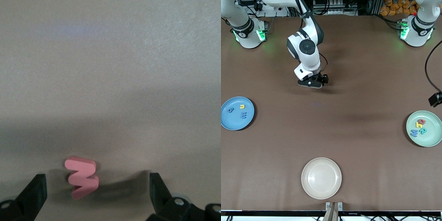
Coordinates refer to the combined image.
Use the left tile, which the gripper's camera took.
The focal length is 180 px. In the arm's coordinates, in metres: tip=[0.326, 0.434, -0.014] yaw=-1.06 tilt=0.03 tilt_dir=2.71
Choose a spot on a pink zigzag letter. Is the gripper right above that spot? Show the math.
Pink zigzag letter: pixel (81, 177)
Where the gripper would land: (98, 176)
Offset right in the image ≈ -0.012 m
Offset up in the image ≈ 0.008 m
Image right, in the arm's axes = (cos(yaw), sin(yaw)) = (cos(-1.06), sin(-1.06)) = (0.489, -0.872)
Image up, in the arm's axes = (-sin(yaw), cos(yaw)) = (0.872, 0.489)
Move = offset right * image right + offset up * image up = -0.012 * (0.489, -0.872) + 0.008 * (0.872, 0.489) = (0.001, 0.014) m
Target = tip + move = (0.326, 0.434) + (0.001, 0.014) = (0.327, 0.448) m
Distance to move = sqrt(0.001^2 + 0.014^2) = 0.014 m
Lined up (within 0.02 m)? 0.014 < 0.02, so yes
